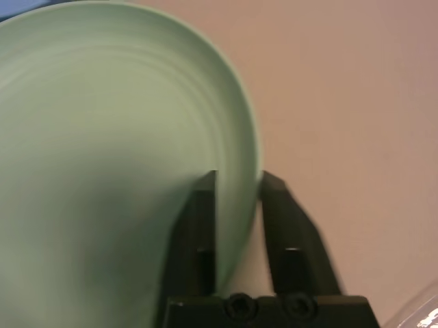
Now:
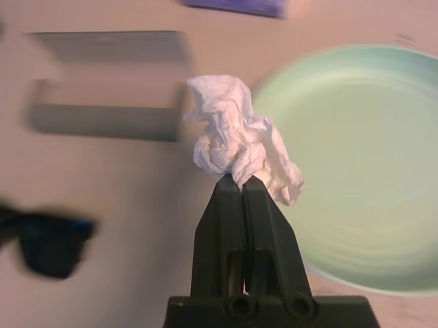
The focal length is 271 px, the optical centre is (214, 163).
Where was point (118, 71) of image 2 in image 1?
out of view
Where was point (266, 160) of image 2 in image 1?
out of view
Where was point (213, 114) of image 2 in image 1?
out of view
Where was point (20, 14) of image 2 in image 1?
out of view
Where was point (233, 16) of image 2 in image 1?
out of view
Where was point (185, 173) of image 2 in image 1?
out of view
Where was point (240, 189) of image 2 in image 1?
moved
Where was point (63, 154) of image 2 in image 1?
out of view
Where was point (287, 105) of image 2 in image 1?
out of view
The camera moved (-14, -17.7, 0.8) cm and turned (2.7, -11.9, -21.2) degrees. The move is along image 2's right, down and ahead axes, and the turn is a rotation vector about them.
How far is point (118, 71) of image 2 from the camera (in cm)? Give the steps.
Same point in image 1: out of view, so can't triangulate
Depth ~ 30.1 cm
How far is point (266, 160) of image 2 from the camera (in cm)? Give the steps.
Same point in image 1: out of view, so can't triangulate
Depth ~ 12.8 cm
